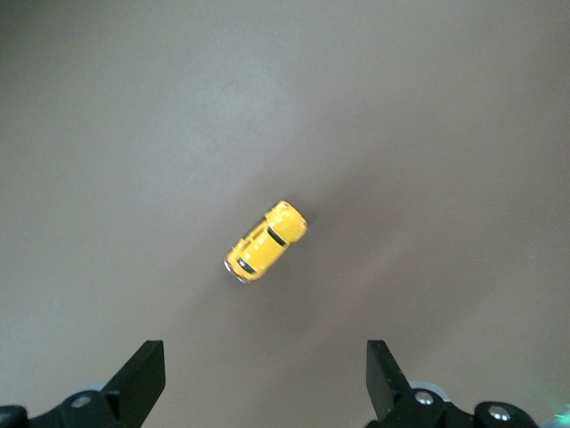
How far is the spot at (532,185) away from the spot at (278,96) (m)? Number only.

0.349

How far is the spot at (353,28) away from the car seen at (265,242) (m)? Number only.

0.265

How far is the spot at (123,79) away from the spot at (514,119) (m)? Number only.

0.473

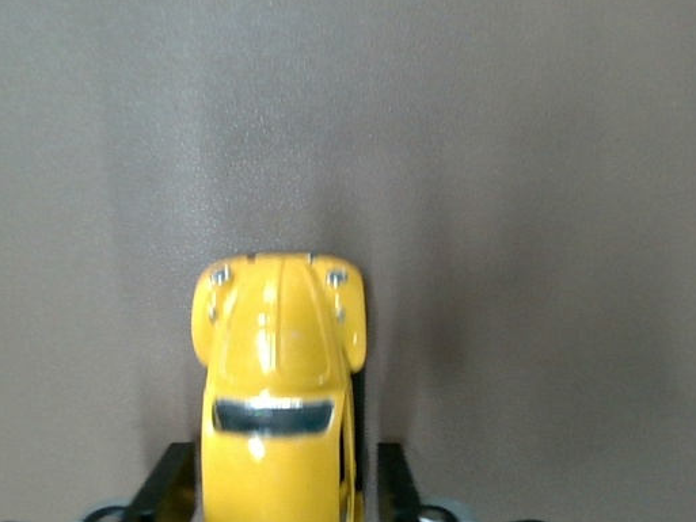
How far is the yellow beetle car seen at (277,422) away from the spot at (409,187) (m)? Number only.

0.074

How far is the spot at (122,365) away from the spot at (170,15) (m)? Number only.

0.103

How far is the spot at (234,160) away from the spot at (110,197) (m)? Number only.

0.038

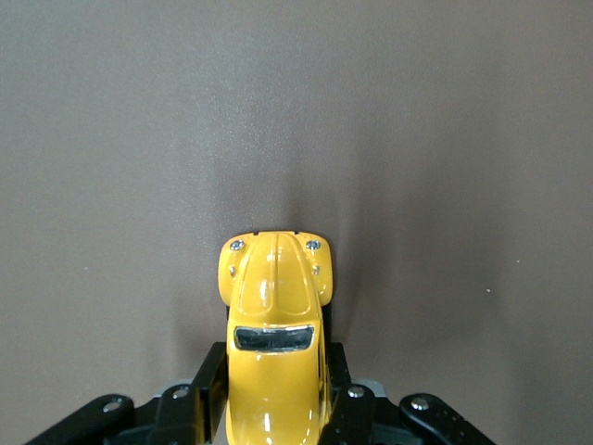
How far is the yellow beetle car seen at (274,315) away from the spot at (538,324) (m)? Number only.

0.124

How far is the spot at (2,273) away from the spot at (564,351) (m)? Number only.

0.263

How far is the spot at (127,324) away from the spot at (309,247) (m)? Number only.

0.093

